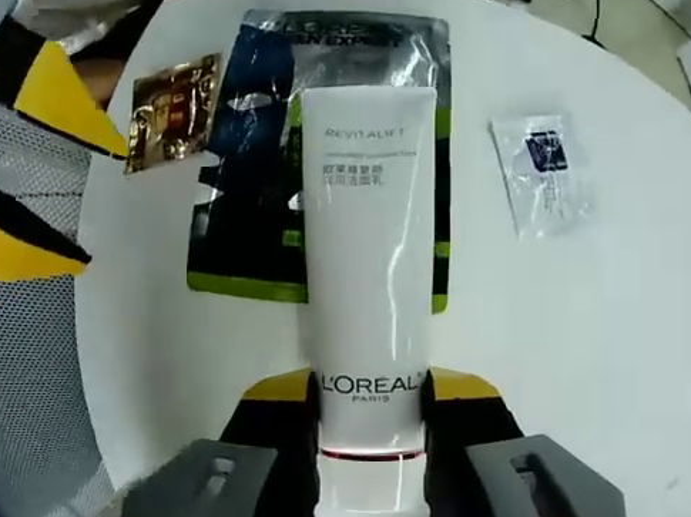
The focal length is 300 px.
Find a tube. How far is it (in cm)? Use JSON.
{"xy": [366, 136], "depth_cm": 11.8}
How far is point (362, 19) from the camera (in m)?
0.135
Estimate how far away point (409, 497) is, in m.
0.119
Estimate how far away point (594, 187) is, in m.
0.135
